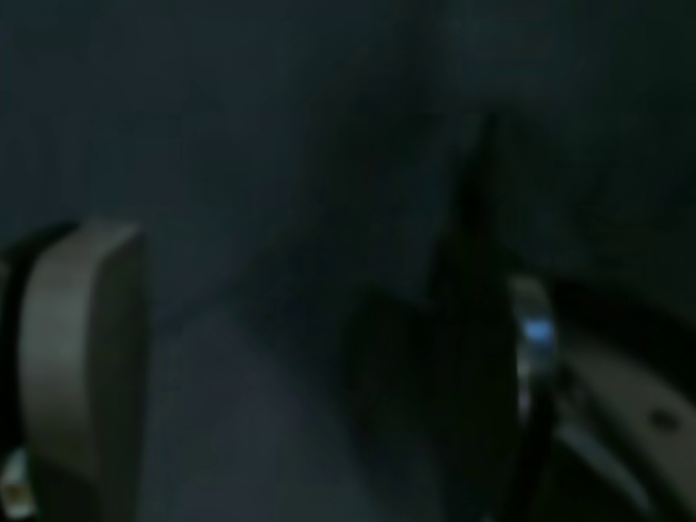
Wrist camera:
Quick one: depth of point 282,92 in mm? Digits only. 182
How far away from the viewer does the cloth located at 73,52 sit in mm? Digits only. 219
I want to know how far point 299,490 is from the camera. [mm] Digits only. 176
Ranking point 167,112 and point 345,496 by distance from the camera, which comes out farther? point 167,112
